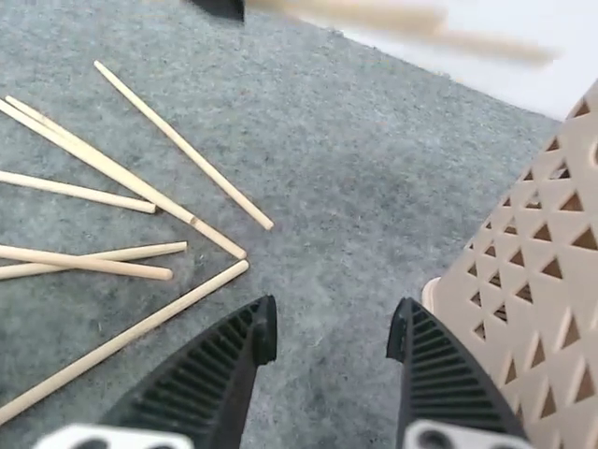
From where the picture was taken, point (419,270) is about 275 mm away.
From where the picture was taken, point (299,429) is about 201 mm away.
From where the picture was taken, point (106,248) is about 238 mm away.
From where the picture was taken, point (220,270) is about 240 mm away.
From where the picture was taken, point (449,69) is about 446 mm away.
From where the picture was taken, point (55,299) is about 212 mm away.
